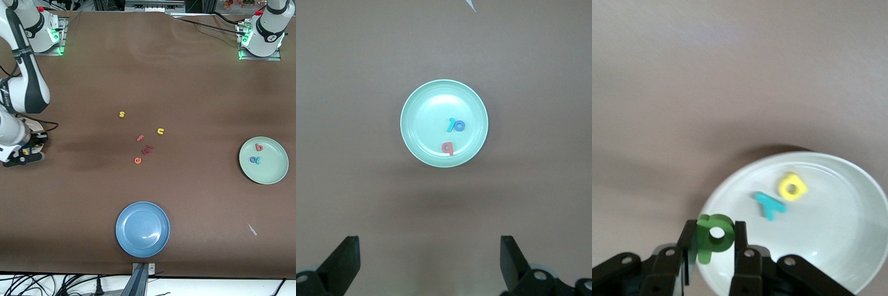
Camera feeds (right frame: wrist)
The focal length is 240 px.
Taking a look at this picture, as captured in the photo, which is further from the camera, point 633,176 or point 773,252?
point 773,252

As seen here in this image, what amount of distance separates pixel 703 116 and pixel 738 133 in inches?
1.47

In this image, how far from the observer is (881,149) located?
245mm

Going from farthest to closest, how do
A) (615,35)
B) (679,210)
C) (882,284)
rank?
(882,284)
(679,210)
(615,35)

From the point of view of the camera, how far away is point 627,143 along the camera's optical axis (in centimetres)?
22.6

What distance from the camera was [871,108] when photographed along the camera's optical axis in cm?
23.2

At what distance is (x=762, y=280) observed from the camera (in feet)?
0.304

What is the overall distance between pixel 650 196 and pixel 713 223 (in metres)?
0.122

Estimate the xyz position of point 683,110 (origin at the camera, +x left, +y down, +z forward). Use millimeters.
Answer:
(53, -35, 221)

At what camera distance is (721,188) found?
22.0 cm

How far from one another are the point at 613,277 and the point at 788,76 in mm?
195

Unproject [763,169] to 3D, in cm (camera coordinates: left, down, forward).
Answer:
(-2.2, 2.1, 23.1)

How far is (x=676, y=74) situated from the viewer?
0.211 metres

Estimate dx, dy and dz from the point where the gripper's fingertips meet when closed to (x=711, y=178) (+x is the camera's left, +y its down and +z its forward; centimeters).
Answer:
(1.3, -2.9, 7.9)

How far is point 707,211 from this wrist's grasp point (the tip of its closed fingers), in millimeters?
64

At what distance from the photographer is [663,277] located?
0.304 ft

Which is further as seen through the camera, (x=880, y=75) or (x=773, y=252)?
(x=773, y=252)

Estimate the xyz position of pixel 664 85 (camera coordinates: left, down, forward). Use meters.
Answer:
(0.068, -0.057, 0.213)

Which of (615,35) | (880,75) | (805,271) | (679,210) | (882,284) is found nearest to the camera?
(805,271)

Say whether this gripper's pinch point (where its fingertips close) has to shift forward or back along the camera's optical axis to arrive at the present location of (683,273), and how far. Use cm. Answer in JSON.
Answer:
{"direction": "back", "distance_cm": 4.2}

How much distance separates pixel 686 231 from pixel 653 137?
11.5cm

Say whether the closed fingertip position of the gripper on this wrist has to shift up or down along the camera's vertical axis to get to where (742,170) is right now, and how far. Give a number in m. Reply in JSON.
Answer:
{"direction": "up", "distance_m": 0.041}

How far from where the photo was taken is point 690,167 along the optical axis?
237mm

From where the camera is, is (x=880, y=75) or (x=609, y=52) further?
(x=880, y=75)

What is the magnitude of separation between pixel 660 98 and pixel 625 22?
2.68 inches

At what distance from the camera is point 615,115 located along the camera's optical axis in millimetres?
218

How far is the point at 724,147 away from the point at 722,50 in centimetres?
8.8
